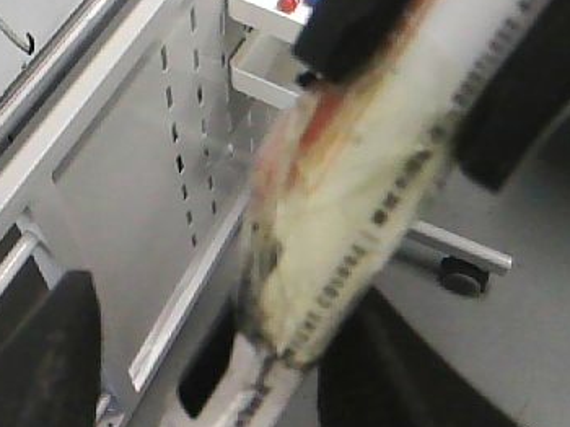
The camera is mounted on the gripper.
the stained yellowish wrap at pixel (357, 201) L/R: Right.
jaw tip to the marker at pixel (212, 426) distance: 0.5 in.
